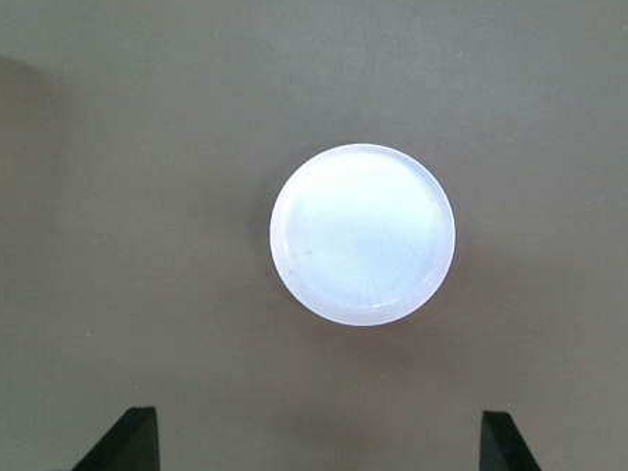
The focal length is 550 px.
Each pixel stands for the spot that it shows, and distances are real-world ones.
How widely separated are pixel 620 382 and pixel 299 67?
1.534 feet

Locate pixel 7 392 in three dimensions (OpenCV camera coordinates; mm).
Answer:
(-341, 176, 648)

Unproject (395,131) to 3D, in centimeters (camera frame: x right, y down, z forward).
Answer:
(8.2, -10.4, 54.4)

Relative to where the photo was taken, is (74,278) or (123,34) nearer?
(123,34)

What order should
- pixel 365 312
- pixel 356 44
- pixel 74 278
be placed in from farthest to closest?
pixel 74 278 > pixel 365 312 > pixel 356 44

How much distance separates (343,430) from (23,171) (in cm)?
43.9

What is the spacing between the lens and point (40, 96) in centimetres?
58.3

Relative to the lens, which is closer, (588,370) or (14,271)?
(588,370)

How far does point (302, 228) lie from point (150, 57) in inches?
9.02

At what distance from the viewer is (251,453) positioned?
2.053ft

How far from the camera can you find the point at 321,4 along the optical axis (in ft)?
1.744

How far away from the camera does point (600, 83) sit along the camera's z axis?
51.0cm

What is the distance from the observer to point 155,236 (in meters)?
0.595

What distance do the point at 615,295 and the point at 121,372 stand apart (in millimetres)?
536

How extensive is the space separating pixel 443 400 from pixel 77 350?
404 mm

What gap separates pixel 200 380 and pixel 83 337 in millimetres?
136

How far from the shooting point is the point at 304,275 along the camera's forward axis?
576 mm

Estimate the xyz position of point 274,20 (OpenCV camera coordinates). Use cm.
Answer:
(-3.8, -21.1, 54.0)

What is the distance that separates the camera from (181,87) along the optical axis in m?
0.564

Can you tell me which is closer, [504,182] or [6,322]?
[504,182]

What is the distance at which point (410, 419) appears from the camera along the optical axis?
1.953 ft

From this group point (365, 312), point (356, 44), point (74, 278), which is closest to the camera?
point (356, 44)

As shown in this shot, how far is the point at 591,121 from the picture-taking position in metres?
0.518
